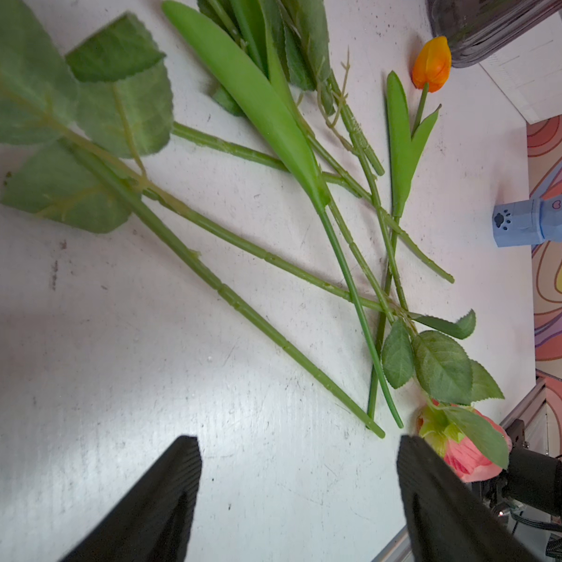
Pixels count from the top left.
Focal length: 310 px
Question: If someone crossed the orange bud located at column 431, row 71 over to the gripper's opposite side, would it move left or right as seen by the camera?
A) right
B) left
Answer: B)

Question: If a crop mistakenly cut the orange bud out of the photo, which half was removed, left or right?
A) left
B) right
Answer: B)

